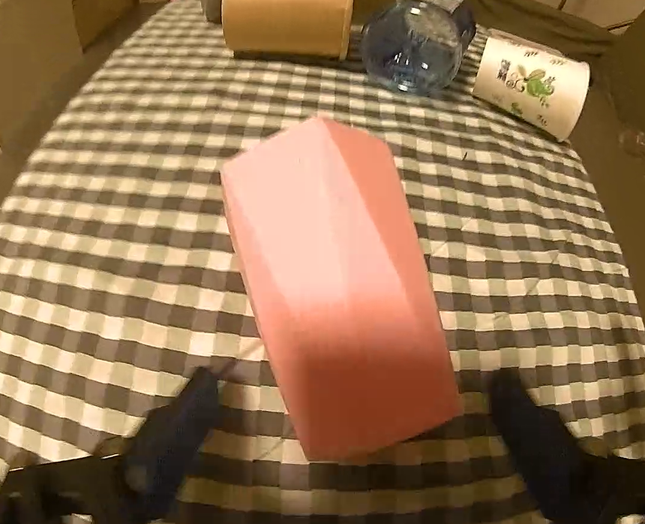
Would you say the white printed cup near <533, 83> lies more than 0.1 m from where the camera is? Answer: Yes.
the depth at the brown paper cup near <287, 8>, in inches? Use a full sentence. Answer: The brown paper cup near <287, 8> has a depth from the camera of 7.9 in.
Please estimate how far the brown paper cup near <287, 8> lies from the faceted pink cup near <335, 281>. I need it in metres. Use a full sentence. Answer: A string stretched from the brown paper cup near <287, 8> to the faceted pink cup near <335, 281> would measure 0.203 m.
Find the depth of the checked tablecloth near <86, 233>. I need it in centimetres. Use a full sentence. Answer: Relative to the camera, the checked tablecloth near <86, 233> sits at a depth of 15.3 cm.
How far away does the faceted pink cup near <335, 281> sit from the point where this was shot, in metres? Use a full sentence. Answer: Along the camera's viewing axis, the faceted pink cup near <335, 281> is 0.096 m out.
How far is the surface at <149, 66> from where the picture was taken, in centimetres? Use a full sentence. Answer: The z-distance from the camera to the surface at <149, 66> is 23.2 cm.
